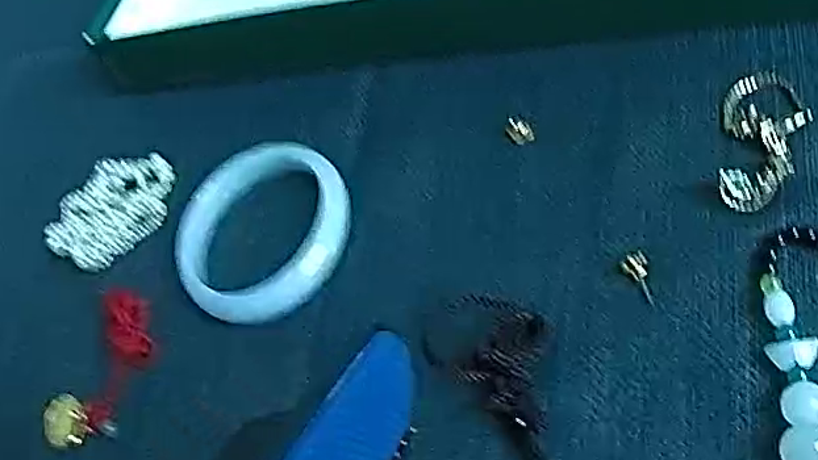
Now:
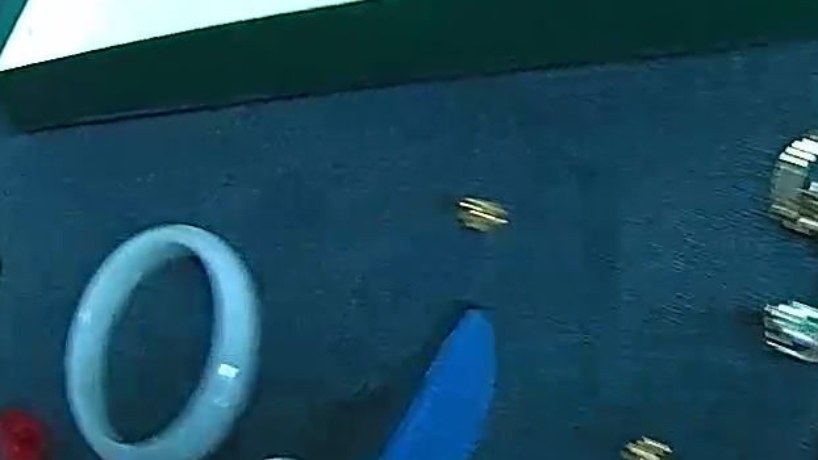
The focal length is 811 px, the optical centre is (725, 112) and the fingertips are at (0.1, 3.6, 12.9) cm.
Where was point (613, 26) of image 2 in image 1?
[610, 10]
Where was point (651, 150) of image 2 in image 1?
[636, 89]
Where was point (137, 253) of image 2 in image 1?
[247, 164]
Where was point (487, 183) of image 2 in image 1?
[520, 112]
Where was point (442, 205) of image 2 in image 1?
[488, 127]
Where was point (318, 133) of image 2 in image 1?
[385, 85]
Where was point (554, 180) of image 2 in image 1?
[568, 110]
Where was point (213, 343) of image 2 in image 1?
[316, 217]
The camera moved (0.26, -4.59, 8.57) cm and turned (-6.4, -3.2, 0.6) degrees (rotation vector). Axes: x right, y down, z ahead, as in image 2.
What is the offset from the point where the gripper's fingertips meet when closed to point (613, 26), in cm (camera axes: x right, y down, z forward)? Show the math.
In image 1: (610, 10)
Lens distortion: small
Without the rotation = (610, 10) rotated by (6.4, 3.2, -0.6) degrees = (653, -82)
Disparity in y = -82 - 26 = -108 px
Pixels from centre = -82 - 112 = -194 px
Depth = (focal length × move down - pixels from centre × move ahead) / disparity = (811 × (-4.59) - (-194) × 8.57) / (-108) = (-3722.49 - (-1662.58)) / (-108) = -2059.91 / (-108) = 19.1 cm
Right of the camera = (x - centre x) × depth / focal length = (613 - 725) × 19.1 / 811 = -2.6 cm
Down from the camera = (y - centre y) × depth / focal length = (26 - 112) × 19.1 / 811 = -2.0 cm
From the fingertips = (right, down, depth) - fingertips = (-2.6, -2.0, 19.1) - (0.1, 3.6, 12.9) = (-2.7, -5.6, 6.2) cm
Is that point where the fingertips would close? no
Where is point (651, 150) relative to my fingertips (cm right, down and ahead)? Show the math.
In image 1: (636, 89)
Lens distortion: small
Without the rotation = (636, 89) rotated by (6.4, 3.2, -0.6) degrees = (680, -1)
Disparity in y = -1 - 150 = -151 px
Pixels from centre = -1 - 112 = -113 px
Depth = (focal length × move down - pixels from centre × move ahead) / disparity = (811 × (-4.59) - (-113) × 8.57) / (-151) = (-3722.49 - (-968.41)) / (-151) = -2754.08 / (-151) = 18.2 cm
Right of the camera = (x - centre x) × depth / focal length = (651 - 725) × 18.2 / 811 = -1.7 cm
Down from the camera = (y - centre y) × depth / focal length = (150 - 112) × 18.2 / 811 = 0.9 cm
From the fingertips = (right, down, depth) - fingertips = (-1.7, 0.9, 18.2) - (0.1, 3.6, 12.9) = (-1.8, -2.7, 5.3) cm
Is that point where the fingertips would close? no
